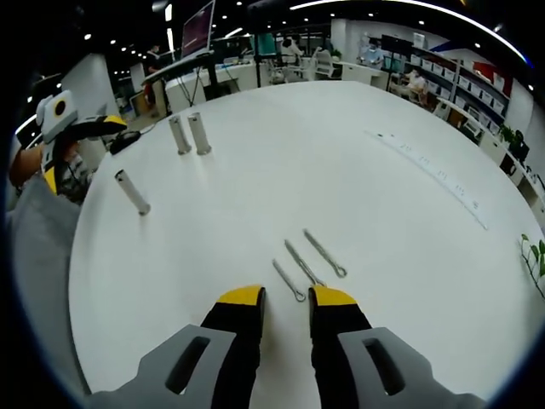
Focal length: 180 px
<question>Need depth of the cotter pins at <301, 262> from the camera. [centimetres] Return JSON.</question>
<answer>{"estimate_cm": 13.7}</answer>
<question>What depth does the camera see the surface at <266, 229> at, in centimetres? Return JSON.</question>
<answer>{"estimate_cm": 16.0}</answer>
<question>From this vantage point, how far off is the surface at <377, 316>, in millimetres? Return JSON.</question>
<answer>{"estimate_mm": 103}</answer>
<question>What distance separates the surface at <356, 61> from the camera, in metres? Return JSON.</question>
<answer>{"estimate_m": 3.215}</answer>
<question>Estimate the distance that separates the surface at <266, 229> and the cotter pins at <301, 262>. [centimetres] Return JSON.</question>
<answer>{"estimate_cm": 4.4}</answer>
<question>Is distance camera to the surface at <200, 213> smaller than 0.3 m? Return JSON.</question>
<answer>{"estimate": true}</answer>
